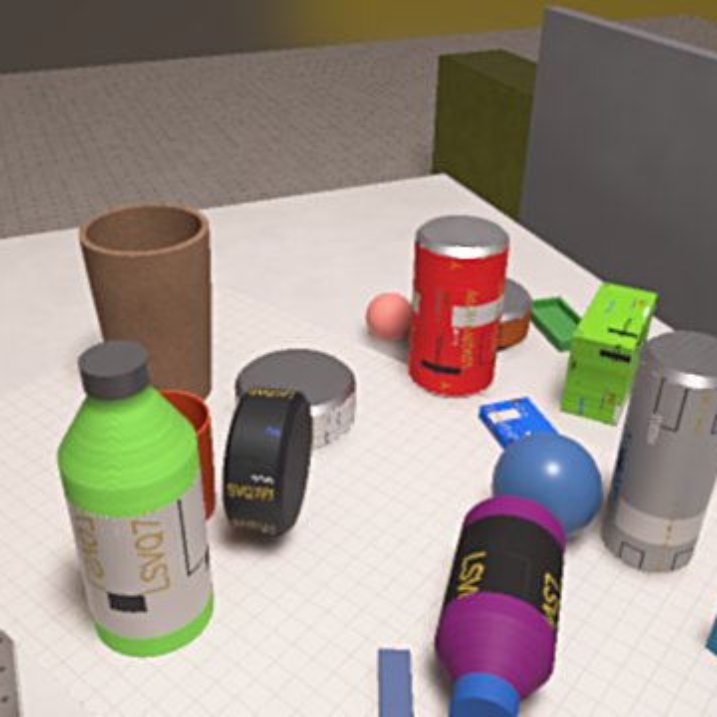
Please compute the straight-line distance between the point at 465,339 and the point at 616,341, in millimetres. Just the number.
102
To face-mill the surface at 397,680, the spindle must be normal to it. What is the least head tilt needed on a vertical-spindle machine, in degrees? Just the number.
0
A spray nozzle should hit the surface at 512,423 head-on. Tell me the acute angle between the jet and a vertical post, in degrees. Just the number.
0
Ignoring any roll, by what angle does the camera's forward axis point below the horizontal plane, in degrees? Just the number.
32
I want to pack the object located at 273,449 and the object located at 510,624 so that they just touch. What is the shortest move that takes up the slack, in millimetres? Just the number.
96
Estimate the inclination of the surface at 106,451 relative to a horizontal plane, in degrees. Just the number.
59
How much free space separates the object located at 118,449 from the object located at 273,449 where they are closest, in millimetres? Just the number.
20
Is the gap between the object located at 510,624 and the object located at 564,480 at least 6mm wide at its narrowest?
Yes
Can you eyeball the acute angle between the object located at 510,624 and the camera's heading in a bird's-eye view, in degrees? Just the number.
15
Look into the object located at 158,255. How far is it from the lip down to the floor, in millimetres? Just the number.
128
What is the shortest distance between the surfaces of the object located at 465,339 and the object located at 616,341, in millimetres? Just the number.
54
